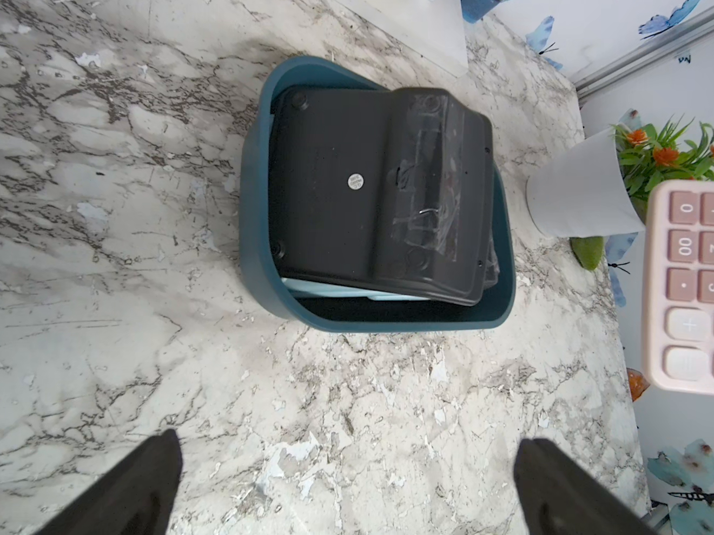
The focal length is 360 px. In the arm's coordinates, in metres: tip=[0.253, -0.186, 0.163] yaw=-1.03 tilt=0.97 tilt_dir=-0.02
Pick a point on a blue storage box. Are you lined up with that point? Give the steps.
Blue storage box: at (386, 313)
Where the gripper would land if lowered vertically: (186, 409)
Error right in the picture ≈ 0.109 m
Error up in the picture ≈ 0.053 m
Picture right, in the arm's axes = (cos(yaw), sin(yaw)) = (cos(-1.03), sin(-1.03)) = (0.515, -0.857)
Picture up, in the arm's axes = (-sin(yaw), cos(yaw)) = (0.857, 0.515)
Move = error right × picture right + error up × picture up = 0.109 × (0.515, -0.857) + 0.053 × (0.857, 0.515) = (0.102, -0.066) m
Target = tip + move = (0.253, -0.186) + (0.102, -0.066) = (0.355, -0.252) m
Distance to move = √(0.102² + (-0.066)²) = 0.121 m
Lined up (within 0.02 m)? 0.121 ≥ 0.02, so no
